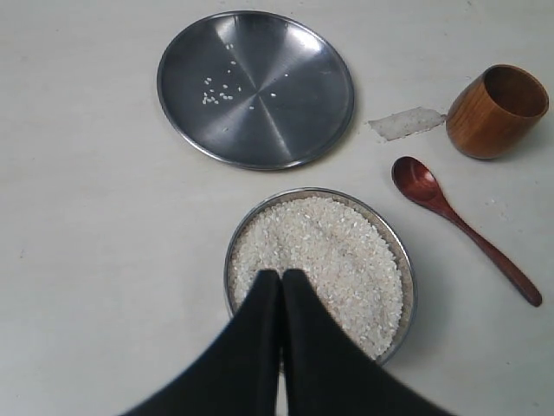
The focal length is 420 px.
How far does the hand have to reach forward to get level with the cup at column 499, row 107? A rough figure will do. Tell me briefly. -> Still 293 millimetres.
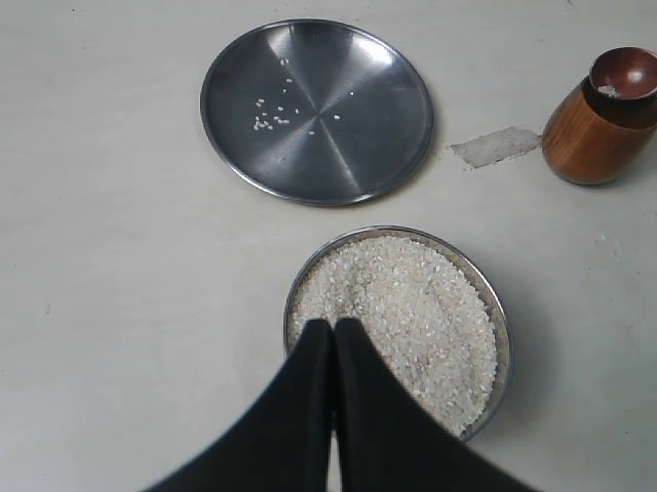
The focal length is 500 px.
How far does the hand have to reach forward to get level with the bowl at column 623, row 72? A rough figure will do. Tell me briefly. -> Still 314 millimetres.
